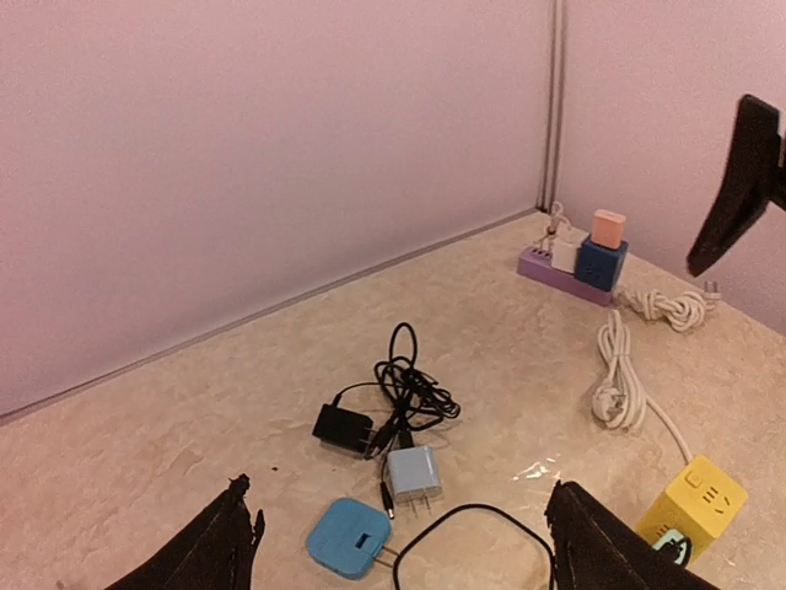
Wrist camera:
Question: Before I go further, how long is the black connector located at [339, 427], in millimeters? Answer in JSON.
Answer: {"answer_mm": 54}

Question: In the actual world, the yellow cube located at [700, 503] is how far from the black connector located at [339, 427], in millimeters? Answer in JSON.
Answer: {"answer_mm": 324}

